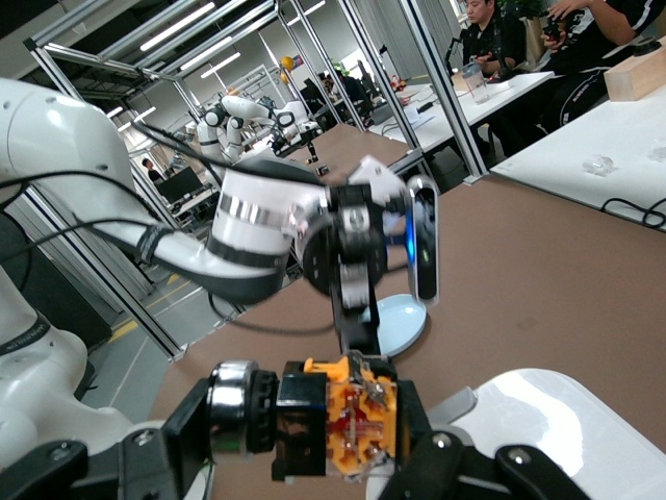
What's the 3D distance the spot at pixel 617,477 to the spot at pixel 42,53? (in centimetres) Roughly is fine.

Roughly 213 centimetres in a straight line.

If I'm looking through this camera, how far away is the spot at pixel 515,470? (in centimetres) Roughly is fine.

It's 10 centimetres away.

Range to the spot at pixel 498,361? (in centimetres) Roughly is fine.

I'd estimate 65 centimetres.

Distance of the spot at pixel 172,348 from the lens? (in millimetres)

Around 1355 millimetres.

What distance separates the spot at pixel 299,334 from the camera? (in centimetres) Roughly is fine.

That's 106 centimetres.

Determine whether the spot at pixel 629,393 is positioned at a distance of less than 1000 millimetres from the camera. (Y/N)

Y.

